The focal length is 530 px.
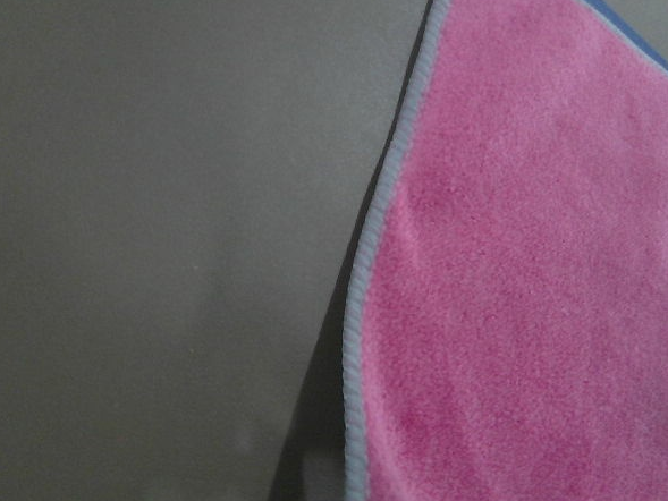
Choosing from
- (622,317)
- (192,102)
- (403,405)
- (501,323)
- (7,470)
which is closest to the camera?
(7,470)

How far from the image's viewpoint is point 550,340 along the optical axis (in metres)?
0.218

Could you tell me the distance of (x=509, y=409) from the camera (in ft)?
0.671

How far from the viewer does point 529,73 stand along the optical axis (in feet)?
0.745

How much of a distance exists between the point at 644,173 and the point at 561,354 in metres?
0.105

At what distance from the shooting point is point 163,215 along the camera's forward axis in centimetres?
15.6

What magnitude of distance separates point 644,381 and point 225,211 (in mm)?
205

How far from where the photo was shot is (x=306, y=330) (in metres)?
0.173

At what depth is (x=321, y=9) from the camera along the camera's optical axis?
18.7 cm

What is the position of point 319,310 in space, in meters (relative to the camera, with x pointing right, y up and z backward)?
(-0.005, -0.020, -0.175)

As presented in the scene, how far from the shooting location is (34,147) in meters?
0.143

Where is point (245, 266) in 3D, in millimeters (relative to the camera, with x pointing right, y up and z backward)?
(-28, -5, -166)

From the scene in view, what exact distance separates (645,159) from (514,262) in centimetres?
10.4

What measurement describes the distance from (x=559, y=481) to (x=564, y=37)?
0.193 m

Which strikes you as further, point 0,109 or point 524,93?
point 524,93

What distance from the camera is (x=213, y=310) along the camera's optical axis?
0.160 metres

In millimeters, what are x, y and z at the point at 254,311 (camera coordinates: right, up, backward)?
(-25, -19, -166)

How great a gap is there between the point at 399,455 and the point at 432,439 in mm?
14

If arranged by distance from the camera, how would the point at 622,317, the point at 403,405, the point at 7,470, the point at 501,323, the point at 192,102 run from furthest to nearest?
the point at 622,317
the point at 501,323
the point at 403,405
the point at 192,102
the point at 7,470

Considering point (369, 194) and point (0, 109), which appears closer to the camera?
point (0, 109)

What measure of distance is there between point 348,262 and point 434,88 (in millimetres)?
79

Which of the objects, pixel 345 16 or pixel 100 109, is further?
pixel 345 16

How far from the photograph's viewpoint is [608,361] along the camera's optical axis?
232 millimetres
